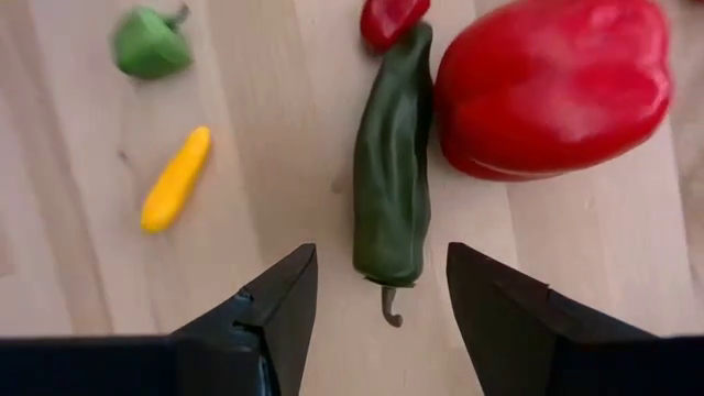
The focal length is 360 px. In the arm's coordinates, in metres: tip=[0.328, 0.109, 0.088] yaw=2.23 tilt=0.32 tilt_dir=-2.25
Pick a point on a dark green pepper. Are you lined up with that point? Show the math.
Dark green pepper: pixel (391, 180)
Where the gripper would land: (383, 231)
Error right in the picture ≈ 0.003 m
Error up in the picture ≈ 0.023 m
Picture right, in the arm's axes = (cos(yaw), sin(yaw)) = (cos(2.23), sin(2.23)) = (-0.612, 0.790)
Picture up, in the arm's axes = (-sin(yaw), cos(yaw)) = (-0.790, -0.612)
Move = error right * picture right + error up * picture up = 0.003 * (-0.612, 0.790) + 0.023 * (-0.790, -0.612) = (-0.020, -0.012) m
Goal = tip + move = (0.328, 0.109) + (-0.020, -0.012) = (0.308, 0.097) m
Distance to move = sqrt((-0.020)^2 + (-0.012)^2) = 0.023 m
Lined up (within 0.02 m)? 0.023 >= 0.02, so no
